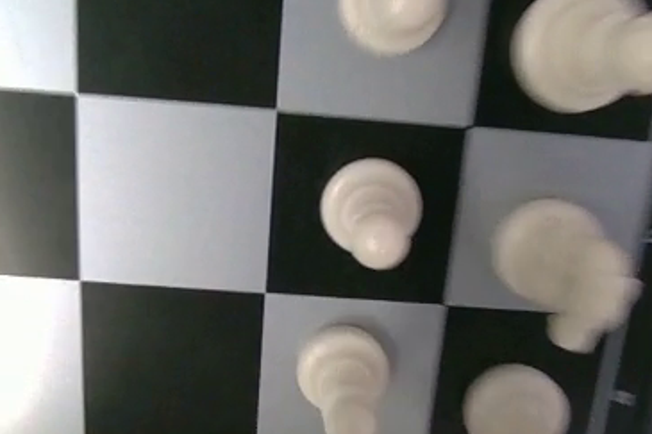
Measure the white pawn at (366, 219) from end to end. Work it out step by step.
True size ≈ 1.6 cm
Opposite edges: (343, 249), (404, 172)
Size in pixels = √((404 - 343)² + (249 - 172)²) = 98 px
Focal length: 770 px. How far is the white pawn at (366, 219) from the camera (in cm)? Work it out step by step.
Distance from the camera = focal length · true size / size in pixels = 770 · 1.6 / 98 = 12.6 cm
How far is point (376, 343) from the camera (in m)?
0.137
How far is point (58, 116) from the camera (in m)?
0.122
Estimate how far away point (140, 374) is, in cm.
13.7
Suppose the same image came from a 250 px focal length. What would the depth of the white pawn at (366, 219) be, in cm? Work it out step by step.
Distance from the camera = focal length · true size / size in pixels = 250 · 1.6 / 98 = 4.1 cm
